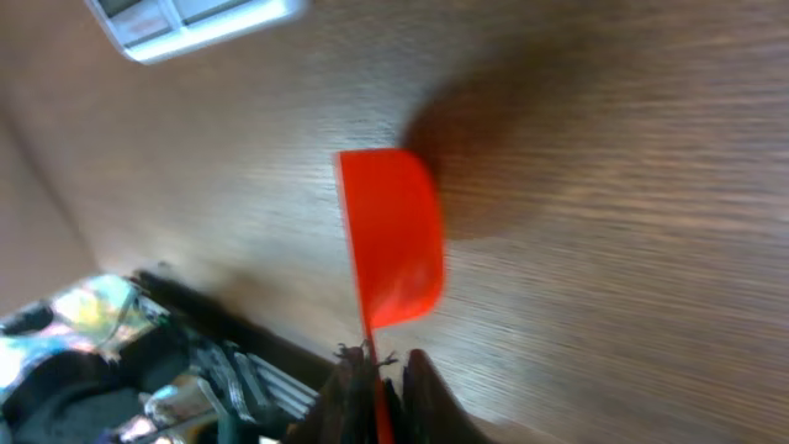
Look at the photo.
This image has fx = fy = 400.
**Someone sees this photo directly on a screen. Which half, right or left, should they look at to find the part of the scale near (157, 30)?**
left

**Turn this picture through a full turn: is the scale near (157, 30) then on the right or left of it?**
left

